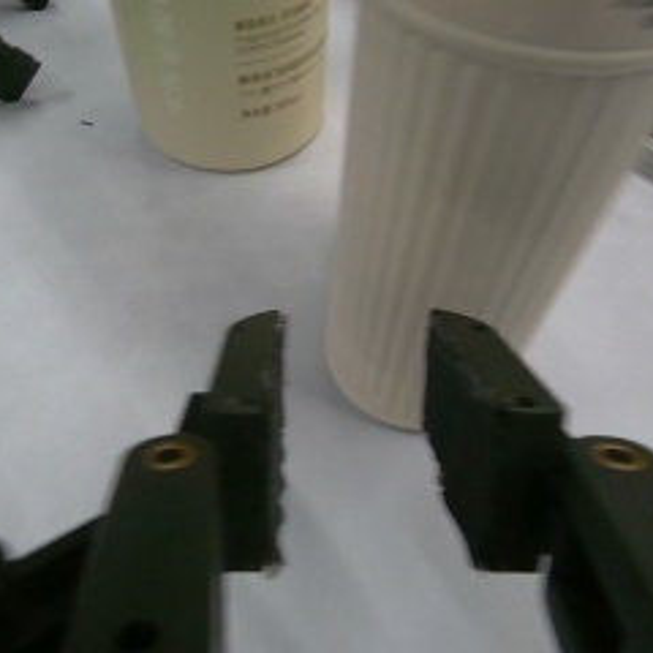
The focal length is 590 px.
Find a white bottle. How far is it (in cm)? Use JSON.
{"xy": [221, 55], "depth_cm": 19.4}
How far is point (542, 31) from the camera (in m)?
0.082
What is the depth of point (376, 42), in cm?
9.8
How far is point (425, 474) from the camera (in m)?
0.164
